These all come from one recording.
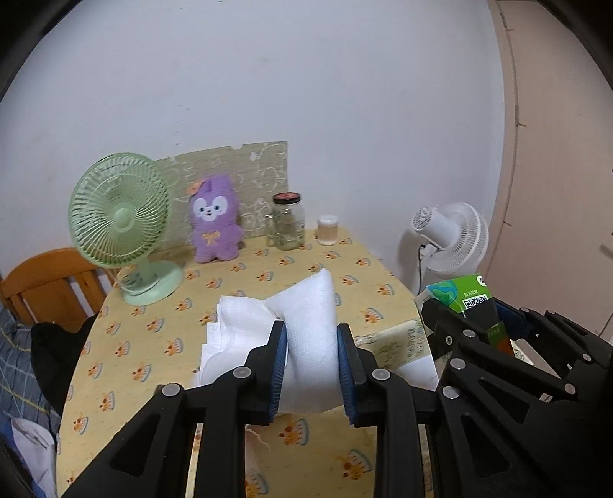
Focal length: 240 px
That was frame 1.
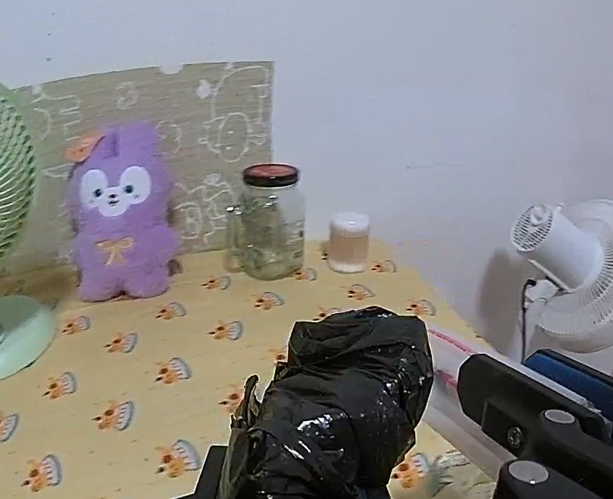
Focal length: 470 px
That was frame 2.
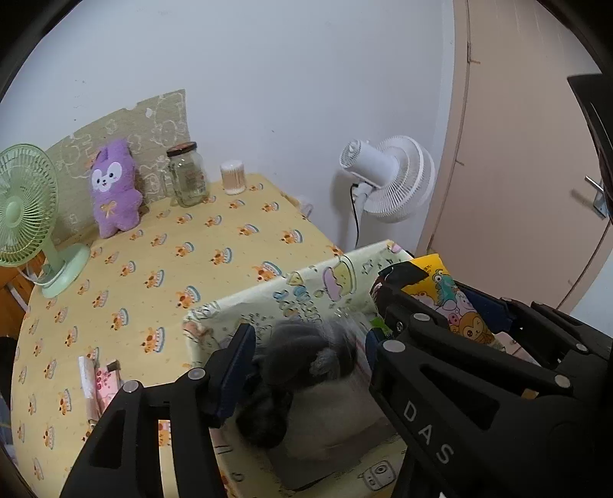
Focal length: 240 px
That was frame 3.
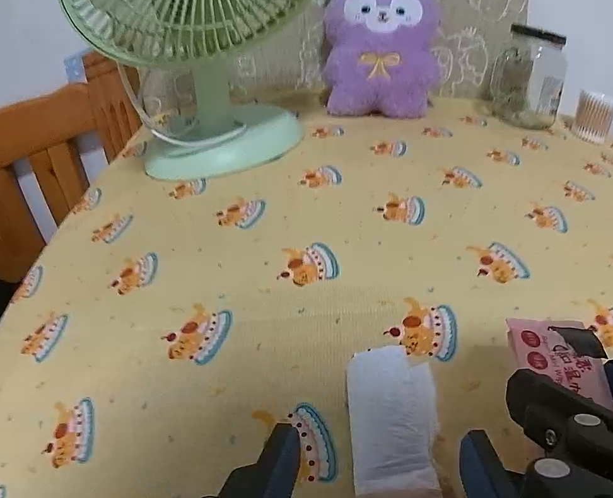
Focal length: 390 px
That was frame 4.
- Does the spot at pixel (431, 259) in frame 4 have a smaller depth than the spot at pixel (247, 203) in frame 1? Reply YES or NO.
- YES
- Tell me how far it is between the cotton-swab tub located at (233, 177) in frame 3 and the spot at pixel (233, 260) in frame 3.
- 25.7cm
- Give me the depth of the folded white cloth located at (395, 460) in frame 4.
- 12.2cm
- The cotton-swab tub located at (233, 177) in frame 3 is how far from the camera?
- 49.7cm
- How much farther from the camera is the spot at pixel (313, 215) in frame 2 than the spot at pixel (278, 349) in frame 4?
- 55.7cm
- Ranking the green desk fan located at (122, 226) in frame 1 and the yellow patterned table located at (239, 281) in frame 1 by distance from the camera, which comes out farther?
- the yellow patterned table
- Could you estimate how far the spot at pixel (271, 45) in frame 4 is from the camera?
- 50.1cm
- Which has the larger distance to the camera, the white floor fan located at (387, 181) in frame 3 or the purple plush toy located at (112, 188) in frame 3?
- the white floor fan
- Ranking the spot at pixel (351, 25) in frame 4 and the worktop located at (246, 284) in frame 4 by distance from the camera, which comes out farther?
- the spot at pixel (351, 25) in frame 4
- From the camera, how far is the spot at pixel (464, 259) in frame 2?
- 87.7cm
